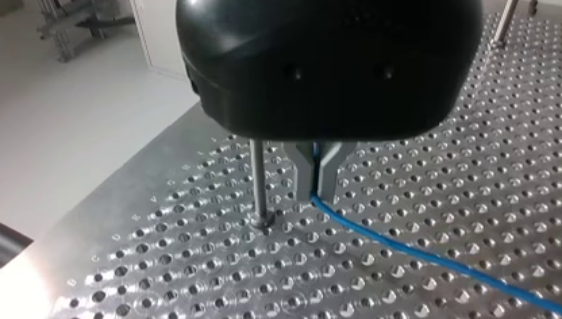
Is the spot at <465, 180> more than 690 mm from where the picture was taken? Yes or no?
no
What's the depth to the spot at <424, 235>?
about 287 mm
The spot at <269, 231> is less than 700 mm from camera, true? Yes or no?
yes
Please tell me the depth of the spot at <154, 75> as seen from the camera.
about 1772 mm
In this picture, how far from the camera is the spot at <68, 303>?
about 253 mm
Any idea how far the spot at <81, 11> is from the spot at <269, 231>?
about 1944 mm
